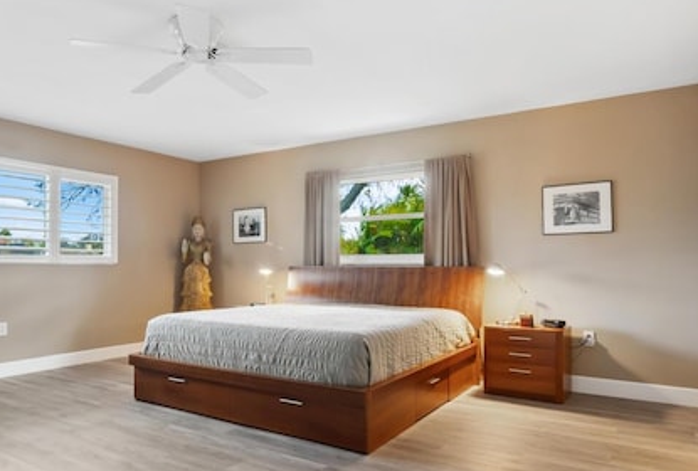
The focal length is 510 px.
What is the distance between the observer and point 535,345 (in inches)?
172

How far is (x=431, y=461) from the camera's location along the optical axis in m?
2.90

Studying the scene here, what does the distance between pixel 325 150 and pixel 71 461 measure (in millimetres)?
4347

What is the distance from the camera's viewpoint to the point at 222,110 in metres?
4.80

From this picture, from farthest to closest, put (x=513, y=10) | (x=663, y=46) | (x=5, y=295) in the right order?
1. (x=5, y=295)
2. (x=663, y=46)
3. (x=513, y=10)

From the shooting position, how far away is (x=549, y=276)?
490 centimetres

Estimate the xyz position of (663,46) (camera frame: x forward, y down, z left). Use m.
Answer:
(3.71, -1.24, -2.06)

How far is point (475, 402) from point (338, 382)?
1612 millimetres

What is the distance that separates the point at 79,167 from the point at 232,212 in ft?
6.54

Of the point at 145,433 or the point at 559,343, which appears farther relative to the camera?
the point at 559,343

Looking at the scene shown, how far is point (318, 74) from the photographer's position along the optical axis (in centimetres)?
399

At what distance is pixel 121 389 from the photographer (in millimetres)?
4295

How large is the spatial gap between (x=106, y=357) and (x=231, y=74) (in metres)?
4.05

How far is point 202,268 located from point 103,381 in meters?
2.18

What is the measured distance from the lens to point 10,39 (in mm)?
3163

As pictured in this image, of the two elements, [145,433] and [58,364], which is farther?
[58,364]

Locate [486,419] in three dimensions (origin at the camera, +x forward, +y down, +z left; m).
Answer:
(3.77, 1.34, -0.98)

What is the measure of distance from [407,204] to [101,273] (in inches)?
142

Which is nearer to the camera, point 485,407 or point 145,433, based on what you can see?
point 145,433

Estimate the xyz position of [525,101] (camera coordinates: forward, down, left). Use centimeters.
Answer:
(480, -117, -154)

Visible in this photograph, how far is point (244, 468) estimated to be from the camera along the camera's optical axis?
2701 millimetres

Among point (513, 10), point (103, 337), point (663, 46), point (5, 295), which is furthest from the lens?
point (103, 337)

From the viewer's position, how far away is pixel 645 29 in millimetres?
3441
